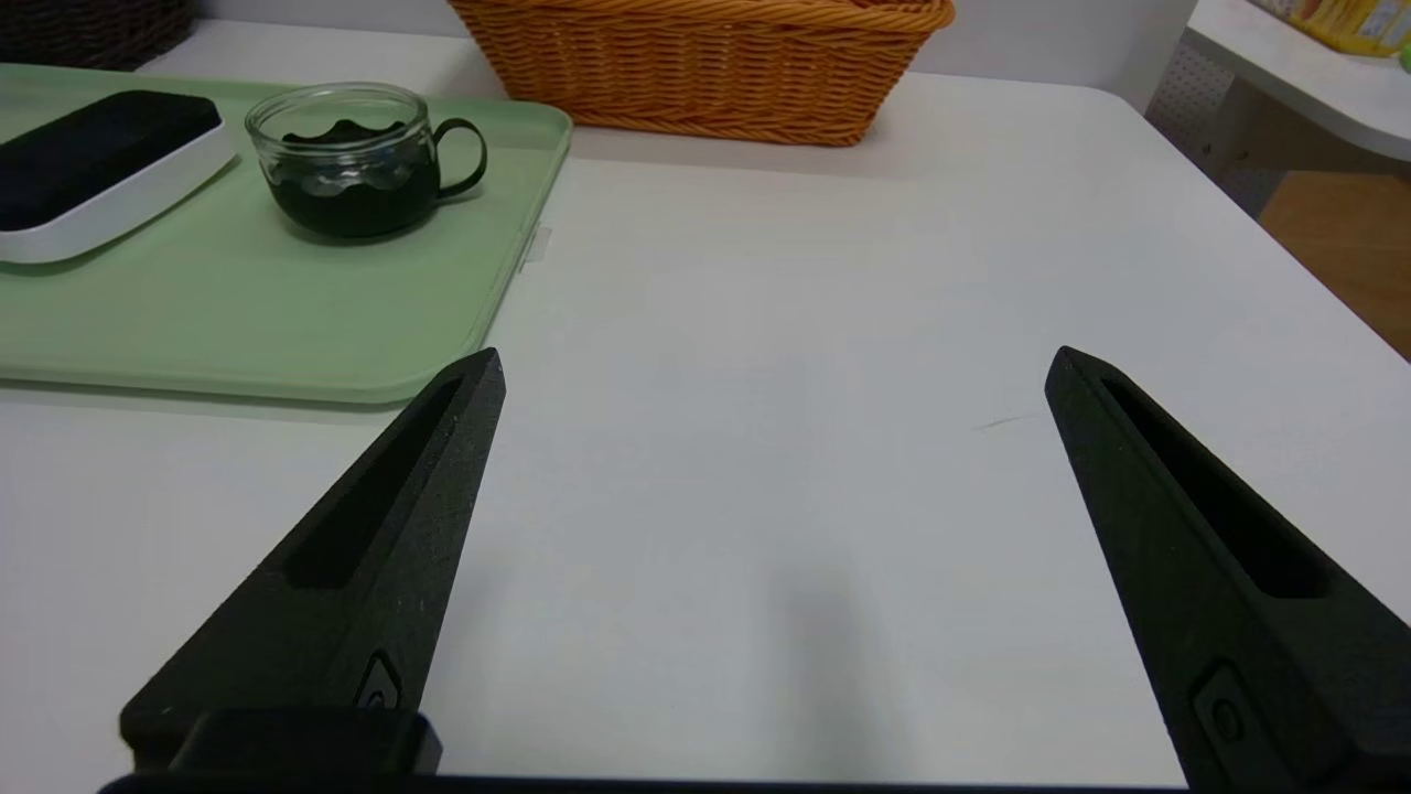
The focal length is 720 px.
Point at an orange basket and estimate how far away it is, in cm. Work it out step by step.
Location: (756, 70)
Opposite edges: (497, 72), (902, 72)
Size in the image = 902 - 497 = 405 px
Actual size ≈ 24.1 cm
Depth = focal length · actual size / size in the image = 720 · 24.1 / 405 = 42.8 cm
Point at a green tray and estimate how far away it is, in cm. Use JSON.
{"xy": [217, 304], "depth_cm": 29.6}
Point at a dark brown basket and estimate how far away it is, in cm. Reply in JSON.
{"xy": [95, 34], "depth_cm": 44.7}
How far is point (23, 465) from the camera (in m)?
0.232
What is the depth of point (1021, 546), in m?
0.234
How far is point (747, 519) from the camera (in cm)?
23.5
